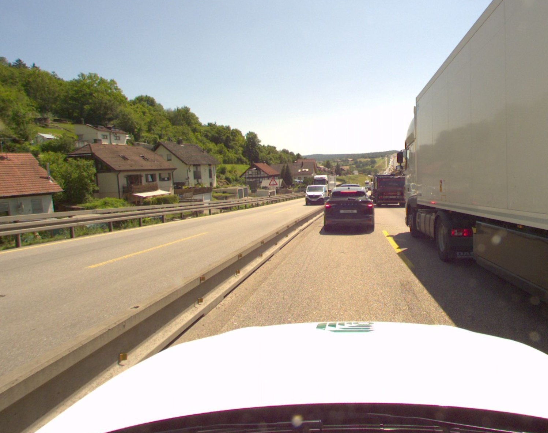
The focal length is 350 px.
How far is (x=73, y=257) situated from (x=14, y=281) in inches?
87.2

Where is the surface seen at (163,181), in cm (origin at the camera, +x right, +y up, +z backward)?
(-1661, 558, -6002)

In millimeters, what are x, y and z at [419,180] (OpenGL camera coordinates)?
(3858, 930, -8744)

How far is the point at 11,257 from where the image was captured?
396 inches

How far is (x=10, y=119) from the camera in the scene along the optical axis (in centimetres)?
7493

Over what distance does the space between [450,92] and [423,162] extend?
247 cm

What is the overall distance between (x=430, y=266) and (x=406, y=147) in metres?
5.75

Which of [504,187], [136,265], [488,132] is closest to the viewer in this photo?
[504,187]

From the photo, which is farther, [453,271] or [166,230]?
[166,230]

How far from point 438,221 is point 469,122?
9.37 ft

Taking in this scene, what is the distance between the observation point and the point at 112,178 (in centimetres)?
5117

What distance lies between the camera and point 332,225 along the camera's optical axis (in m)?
11.9

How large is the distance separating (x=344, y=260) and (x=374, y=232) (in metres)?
4.92

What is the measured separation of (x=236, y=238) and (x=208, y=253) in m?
2.67

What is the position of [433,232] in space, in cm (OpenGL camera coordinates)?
(375, -39, -781)

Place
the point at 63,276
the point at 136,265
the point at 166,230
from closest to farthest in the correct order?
1. the point at 63,276
2. the point at 136,265
3. the point at 166,230

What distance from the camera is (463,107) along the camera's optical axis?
17.1ft

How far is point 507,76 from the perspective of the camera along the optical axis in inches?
144

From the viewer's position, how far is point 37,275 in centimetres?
754

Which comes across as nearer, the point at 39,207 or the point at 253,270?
the point at 253,270

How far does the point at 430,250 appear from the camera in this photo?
816cm

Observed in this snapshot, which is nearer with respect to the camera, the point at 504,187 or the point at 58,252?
the point at 504,187

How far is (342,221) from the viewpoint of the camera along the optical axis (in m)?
11.6
